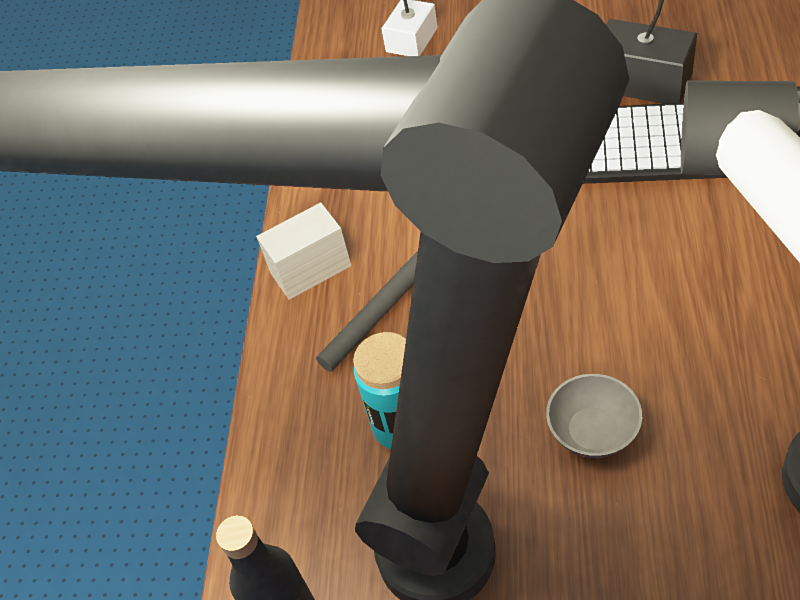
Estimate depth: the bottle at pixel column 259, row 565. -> 0.84m
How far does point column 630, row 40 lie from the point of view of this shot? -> 1.35m
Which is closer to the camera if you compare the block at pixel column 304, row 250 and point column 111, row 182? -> The block at pixel column 304, row 250
